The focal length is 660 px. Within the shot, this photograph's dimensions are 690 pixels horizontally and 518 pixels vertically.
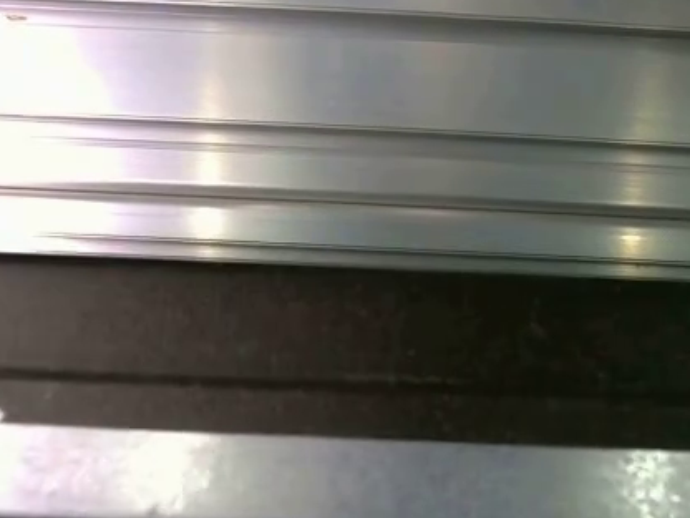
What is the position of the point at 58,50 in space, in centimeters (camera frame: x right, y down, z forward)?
(-9.2, -6.7, 22.1)

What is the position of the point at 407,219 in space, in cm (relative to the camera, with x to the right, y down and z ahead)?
(2.1, -1.3, 22.1)

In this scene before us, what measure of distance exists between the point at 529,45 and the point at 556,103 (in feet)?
0.066

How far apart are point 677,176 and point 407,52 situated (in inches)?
3.88

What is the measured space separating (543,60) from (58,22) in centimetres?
15.6

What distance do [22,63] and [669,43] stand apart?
20.8cm

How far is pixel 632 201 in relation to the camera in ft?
0.704

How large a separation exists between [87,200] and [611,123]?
17.6cm

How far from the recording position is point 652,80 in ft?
0.676

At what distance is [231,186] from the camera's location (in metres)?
0.224

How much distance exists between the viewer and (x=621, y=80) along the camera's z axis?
0.680 ft

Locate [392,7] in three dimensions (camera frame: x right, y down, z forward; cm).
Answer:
(1.5, -8.0, 21.2)

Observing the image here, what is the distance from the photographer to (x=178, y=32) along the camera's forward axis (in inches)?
8.59

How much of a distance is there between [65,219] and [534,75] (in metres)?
0.163

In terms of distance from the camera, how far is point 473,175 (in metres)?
0.217

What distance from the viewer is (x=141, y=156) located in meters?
0.224

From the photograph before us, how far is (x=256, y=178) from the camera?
0.730 feet

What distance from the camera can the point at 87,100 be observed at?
0.728 feet
